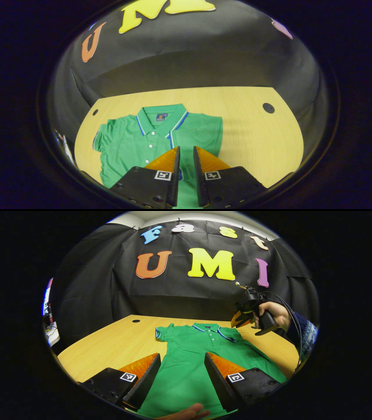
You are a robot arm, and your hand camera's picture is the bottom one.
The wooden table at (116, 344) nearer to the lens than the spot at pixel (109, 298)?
yes

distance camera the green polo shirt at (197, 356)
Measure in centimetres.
roughly 26.6 cm

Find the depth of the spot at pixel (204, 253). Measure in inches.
roughly 21.1 in

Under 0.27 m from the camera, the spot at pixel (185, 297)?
no

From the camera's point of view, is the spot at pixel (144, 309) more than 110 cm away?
no

